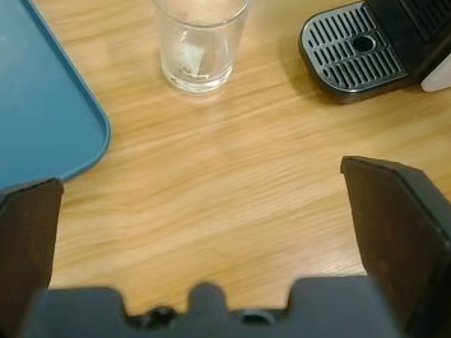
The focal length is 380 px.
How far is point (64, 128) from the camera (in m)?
0.315
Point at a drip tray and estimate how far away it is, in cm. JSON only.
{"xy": [349, 55], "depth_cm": 32.2}
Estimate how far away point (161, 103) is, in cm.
32.9
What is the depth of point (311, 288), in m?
0.057
